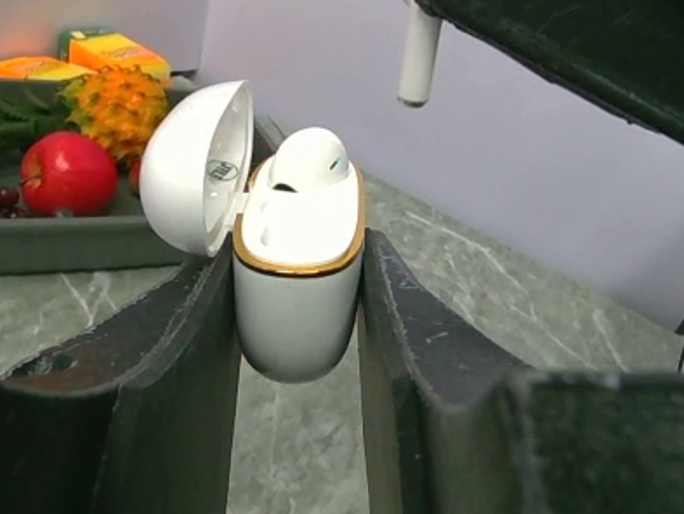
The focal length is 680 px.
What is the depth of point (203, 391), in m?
0.10
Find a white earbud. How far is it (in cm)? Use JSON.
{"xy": [309, 162], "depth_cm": 13.3}
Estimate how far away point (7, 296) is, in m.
0.51
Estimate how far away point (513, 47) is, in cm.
11.6
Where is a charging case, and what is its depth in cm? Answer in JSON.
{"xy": [294, 240], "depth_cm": 11.6}
